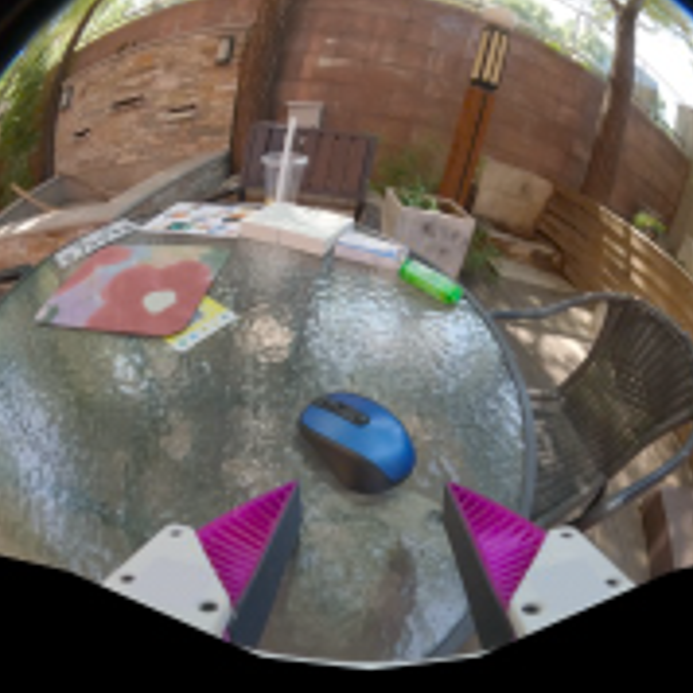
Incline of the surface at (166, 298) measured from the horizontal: 0°
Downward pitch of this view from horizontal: 39°
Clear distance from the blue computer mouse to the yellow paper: 14.2 centimeters
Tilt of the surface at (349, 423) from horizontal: 15°
